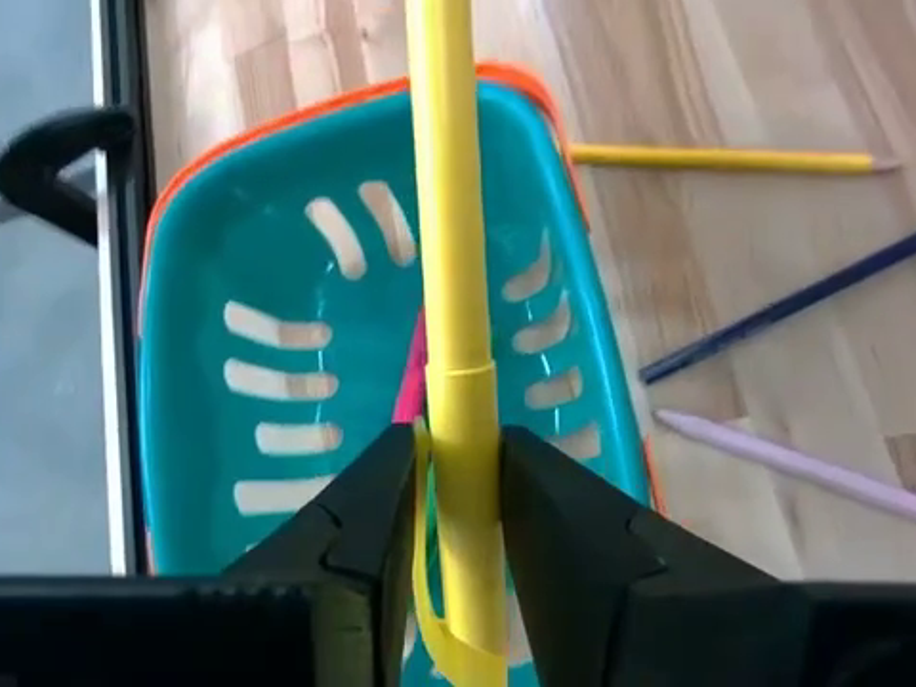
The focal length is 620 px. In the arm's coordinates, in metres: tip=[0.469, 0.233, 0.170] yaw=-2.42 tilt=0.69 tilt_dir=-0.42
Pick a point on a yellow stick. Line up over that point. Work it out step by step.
Yellow stick: at (441, 210)
Where the gripper would land: (467, 456)
Offset right in the picture ≈ 0.003 m
Offset up in the picture ≈ 0.036 m
Picture right, in the arm's axes = (cos(yaw), sin(yaw)) = (cos(-2.42), sin(-2.42)) = (-0.751, -0.661)
Picture up, in the arm's axes = (-sin(yaw), cos(yaw)) = (0.661, -0.751)
Move = offset right × picture right + offset up × picture up = 0.003 × (-0.751, -0.661) + 0.036 × (0.661, -0.751) = (0.022, -0.029) m
Goal = tip + move = (0.469, 0.233) + (0.022, -0.029) = (0.491, 0.204) m
Length of the move = √(0.022² + (-0.029)²) = 0.036 m
Lined up already (within 0.02 m)? 0.036 ≥ 0.02, so no
